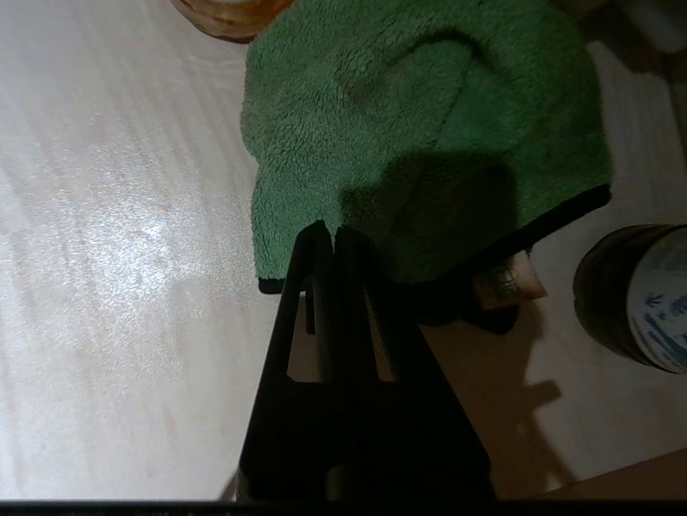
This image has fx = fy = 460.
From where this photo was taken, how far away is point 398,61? I'd say 15.9cm.
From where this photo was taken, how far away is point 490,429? I'd say 25.1cm.
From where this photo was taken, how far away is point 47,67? I'd say 21.1cm.
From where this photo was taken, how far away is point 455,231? I'd say 17.8cm.
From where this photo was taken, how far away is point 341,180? I'd say 16.5cm.
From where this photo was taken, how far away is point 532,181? I'd say 17.8cm.
